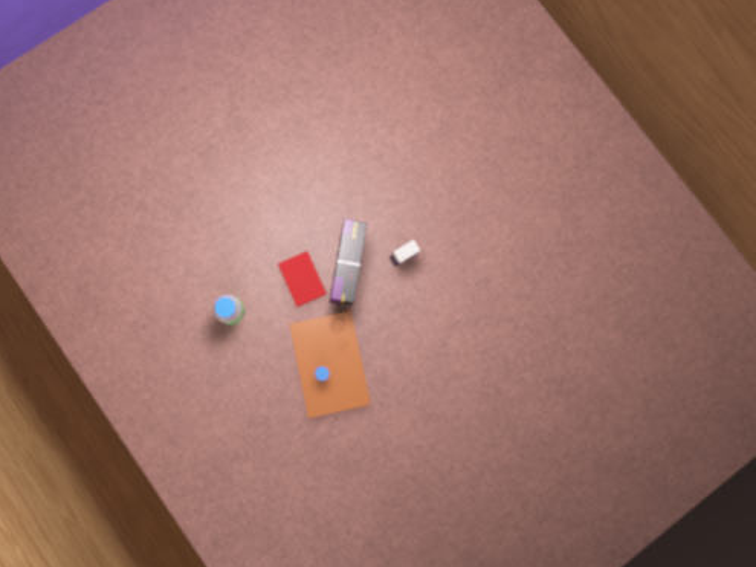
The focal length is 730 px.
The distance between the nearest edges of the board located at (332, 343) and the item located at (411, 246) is 10.3 cm.
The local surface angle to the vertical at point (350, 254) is 90 deg.
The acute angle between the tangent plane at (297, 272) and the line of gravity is 90 deg.
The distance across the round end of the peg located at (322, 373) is 2.1 cm.
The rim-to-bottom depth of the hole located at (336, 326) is 0.9 cm.
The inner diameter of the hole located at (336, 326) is 2.5 cm.
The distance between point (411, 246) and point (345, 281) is 12.1 cm.
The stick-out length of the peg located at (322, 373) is 3.5 cm.
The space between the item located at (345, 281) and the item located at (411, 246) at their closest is 4.9 cm.
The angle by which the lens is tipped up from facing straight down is 8 deg.
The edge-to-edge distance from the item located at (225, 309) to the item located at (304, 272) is 7.8 cm.
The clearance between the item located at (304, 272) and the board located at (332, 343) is 2.4 cm.
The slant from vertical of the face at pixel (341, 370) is 90 deg.
